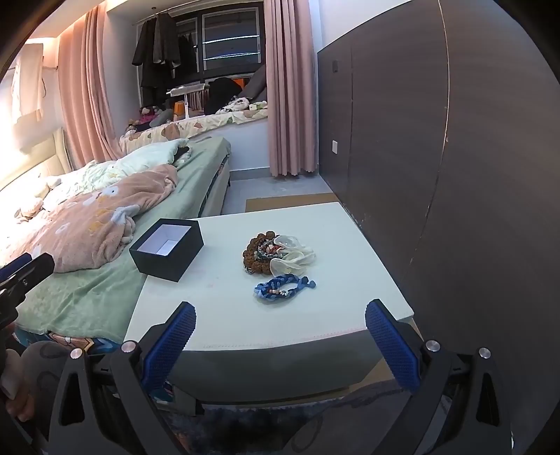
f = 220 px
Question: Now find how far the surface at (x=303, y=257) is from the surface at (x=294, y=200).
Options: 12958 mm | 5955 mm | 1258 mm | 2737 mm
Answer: 1258 mm

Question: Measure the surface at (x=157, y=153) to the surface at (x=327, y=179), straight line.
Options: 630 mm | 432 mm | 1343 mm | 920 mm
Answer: 1343 mm

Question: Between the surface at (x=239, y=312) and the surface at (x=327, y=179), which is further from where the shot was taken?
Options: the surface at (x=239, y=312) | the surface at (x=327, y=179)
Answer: the surface at (x=327, y=179)

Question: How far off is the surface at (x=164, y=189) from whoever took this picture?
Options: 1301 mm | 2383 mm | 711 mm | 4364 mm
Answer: 711 mm

